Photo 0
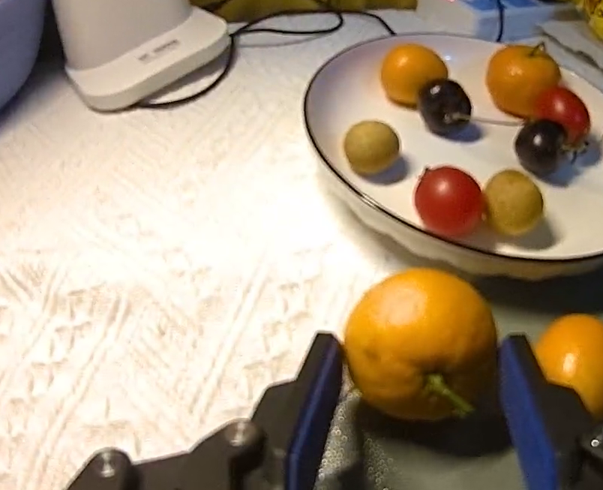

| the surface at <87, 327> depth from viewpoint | 16 centimeters. |
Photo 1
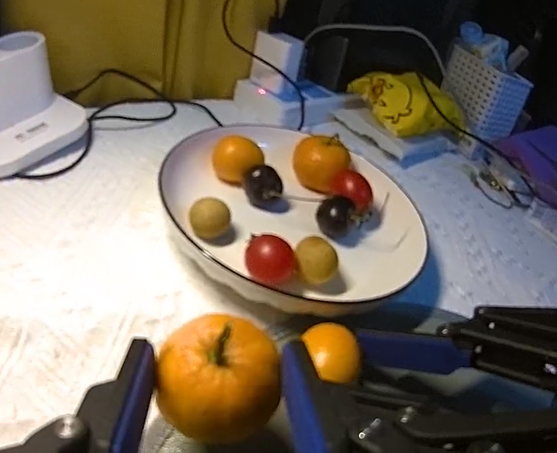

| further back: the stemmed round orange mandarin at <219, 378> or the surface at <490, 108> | The surface at <490, 108>. |
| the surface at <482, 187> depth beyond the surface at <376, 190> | 11 centimeters. |
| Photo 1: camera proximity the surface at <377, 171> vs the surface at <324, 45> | The surface at <377, 171>. |
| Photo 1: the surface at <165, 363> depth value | 11 centimeters. |
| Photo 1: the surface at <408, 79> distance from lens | 42 centimeters. |
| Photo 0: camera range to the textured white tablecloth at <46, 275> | 17 centimeters. |
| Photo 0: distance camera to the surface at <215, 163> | 22 centimeters. |
